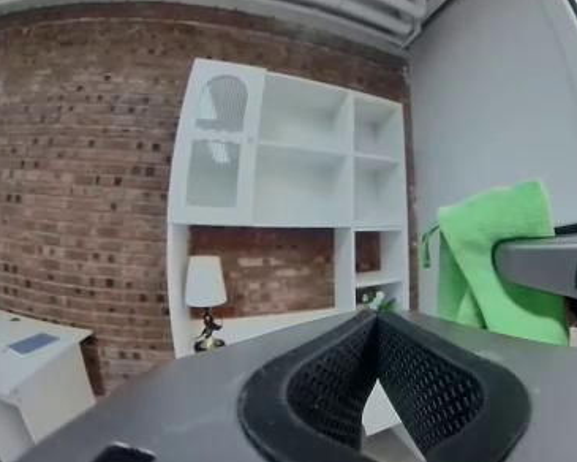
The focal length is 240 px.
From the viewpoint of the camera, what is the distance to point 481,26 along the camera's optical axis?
2.311ft

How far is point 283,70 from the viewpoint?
124.1 cm

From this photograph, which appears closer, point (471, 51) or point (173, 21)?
point (471, 51)

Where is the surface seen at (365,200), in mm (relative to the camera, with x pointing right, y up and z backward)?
(425, 168, -1284)

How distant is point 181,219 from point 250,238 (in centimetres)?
41.9

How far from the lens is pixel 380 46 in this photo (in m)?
1.343

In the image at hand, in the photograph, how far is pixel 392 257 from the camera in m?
1.149

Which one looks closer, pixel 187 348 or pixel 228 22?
pixel 187 348

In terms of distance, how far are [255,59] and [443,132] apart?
3.920ft

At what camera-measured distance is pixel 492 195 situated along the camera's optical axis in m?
0.125

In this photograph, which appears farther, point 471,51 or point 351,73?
point 351,73

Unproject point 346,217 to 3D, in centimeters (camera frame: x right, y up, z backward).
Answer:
(24.9, 5.6, -102.4)

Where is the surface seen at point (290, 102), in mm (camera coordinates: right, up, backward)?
(-22, 645, -1131)

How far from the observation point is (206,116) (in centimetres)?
89.4

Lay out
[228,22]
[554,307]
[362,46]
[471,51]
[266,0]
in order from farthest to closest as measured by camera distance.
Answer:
[362,46]
[228,22]
[266,0]
[471,51]
[554,307]

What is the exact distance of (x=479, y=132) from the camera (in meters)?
0.856

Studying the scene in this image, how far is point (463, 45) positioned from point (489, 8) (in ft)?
0.856

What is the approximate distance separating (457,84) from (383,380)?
4.929ft

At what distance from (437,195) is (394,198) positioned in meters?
0.335

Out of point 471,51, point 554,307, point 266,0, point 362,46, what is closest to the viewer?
point 554,307

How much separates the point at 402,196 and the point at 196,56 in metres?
1.358

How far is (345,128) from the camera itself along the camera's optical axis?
3.391 ft

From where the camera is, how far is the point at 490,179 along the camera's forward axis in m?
0.824
